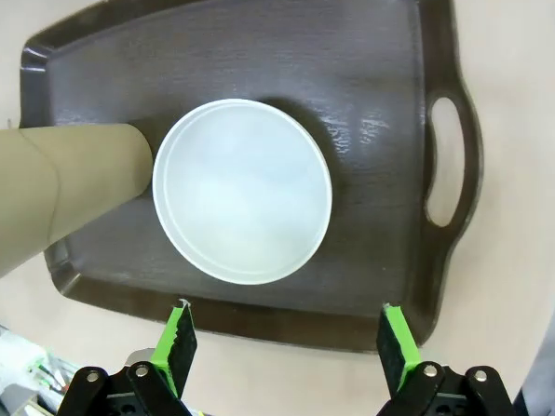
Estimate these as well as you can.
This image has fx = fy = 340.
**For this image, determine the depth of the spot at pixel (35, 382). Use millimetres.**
641 mm

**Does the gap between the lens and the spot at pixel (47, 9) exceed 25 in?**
no

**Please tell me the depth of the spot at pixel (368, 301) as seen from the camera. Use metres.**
0.254 m

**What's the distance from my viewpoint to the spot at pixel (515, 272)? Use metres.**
0.219 m

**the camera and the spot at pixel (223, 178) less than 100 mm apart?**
no

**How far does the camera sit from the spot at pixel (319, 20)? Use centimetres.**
20.5 cm

